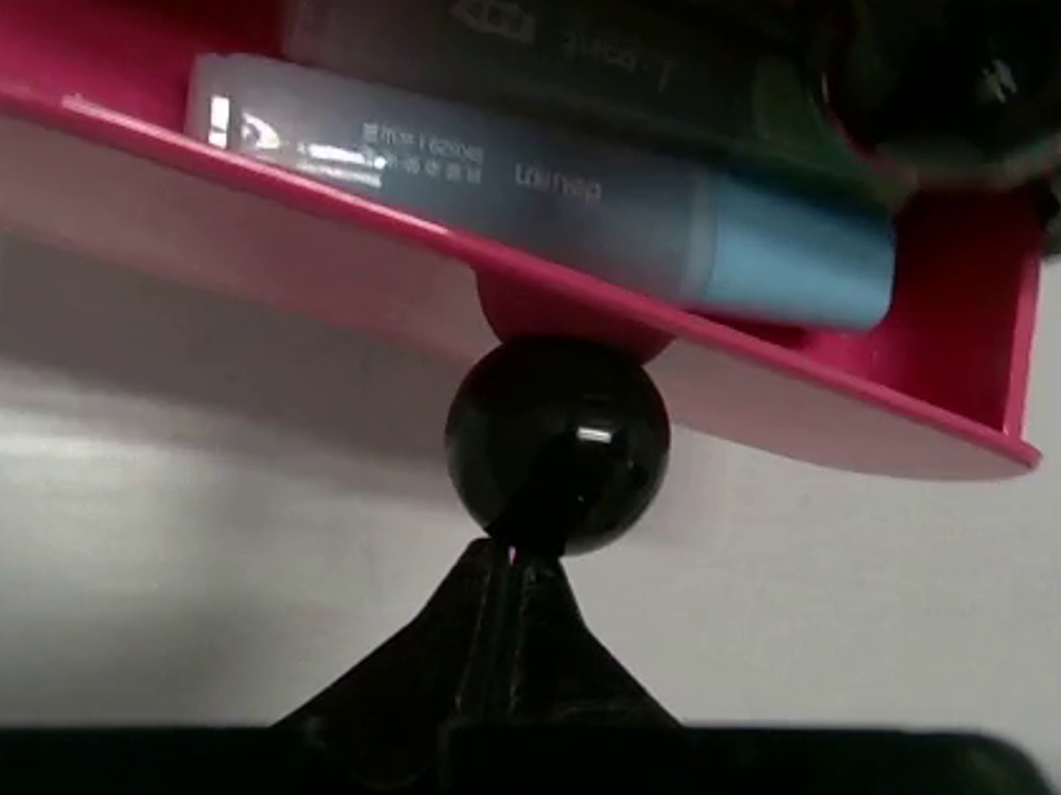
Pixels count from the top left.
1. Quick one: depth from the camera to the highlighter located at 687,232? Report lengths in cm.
Roughly 14.4 cm from the viewpoint.
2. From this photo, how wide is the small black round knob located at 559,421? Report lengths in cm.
roughly 2.9 cm
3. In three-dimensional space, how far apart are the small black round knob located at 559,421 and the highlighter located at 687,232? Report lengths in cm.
Best guess: 4.0 cm.
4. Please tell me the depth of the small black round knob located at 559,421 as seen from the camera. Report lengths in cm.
12.3 cm or so.
